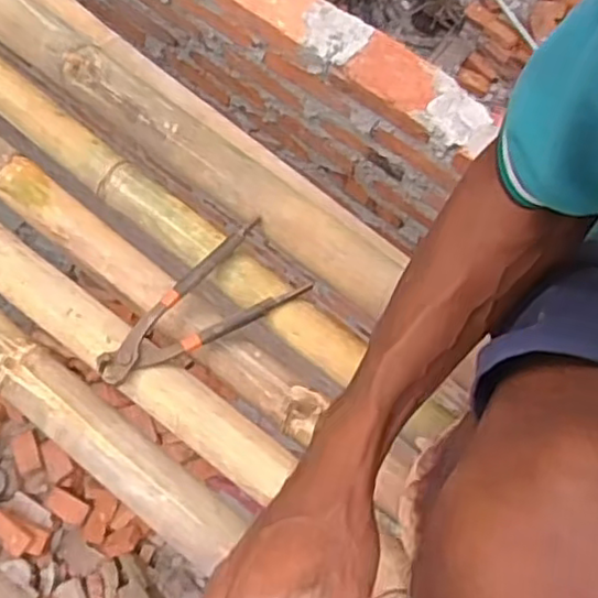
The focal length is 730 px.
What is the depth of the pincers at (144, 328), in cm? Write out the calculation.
Edges: (99, 375), (311, 283)
Real span ≈ 22.9 cm
Span in the image = √((311 − 99)² + (375 − 283)²) = 231 px
Distance = focal length × real span / span in the image = 730 × 22.9 / 231 = 72.4 cm
